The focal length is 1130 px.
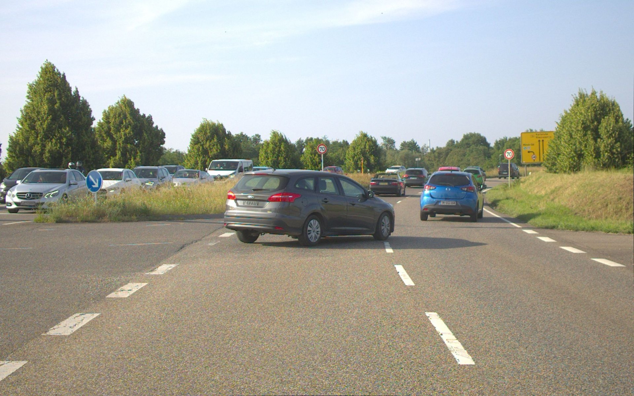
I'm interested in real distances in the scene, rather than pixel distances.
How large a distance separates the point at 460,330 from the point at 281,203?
1071 cm

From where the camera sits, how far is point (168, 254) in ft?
65.3

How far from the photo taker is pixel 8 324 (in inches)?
428

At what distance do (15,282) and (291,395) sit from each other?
26.5 feet

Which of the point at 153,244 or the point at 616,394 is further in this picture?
the point at 153,244

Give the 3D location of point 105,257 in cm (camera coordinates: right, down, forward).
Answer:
(-351, 106, 1896)

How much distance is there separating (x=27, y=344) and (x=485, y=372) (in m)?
3.95

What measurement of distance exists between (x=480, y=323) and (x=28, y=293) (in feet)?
18.4

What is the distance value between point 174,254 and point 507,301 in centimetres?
812

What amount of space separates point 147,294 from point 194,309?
4.67 ft

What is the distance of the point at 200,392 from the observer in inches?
309

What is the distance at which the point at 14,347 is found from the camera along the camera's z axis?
9.59 m

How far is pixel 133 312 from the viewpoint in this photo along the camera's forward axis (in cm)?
1192

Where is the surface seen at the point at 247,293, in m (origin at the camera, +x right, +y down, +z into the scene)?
(-0.82, 1.21, 13.79)

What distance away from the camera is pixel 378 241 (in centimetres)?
2376

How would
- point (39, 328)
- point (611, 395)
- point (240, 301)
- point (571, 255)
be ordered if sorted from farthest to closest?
point (571, 255), point (240, 301), point (39, 328), point (611, 395)

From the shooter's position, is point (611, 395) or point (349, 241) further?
point (349, 241)

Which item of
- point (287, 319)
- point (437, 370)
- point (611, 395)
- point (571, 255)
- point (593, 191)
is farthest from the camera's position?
point (593, 191)

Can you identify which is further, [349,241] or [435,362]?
[349,241]

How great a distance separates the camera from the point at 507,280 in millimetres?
16097

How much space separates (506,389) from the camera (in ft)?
26.0

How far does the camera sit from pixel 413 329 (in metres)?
10.7

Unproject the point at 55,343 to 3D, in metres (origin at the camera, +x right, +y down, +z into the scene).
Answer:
(-2.25, 1.29, 9.82)
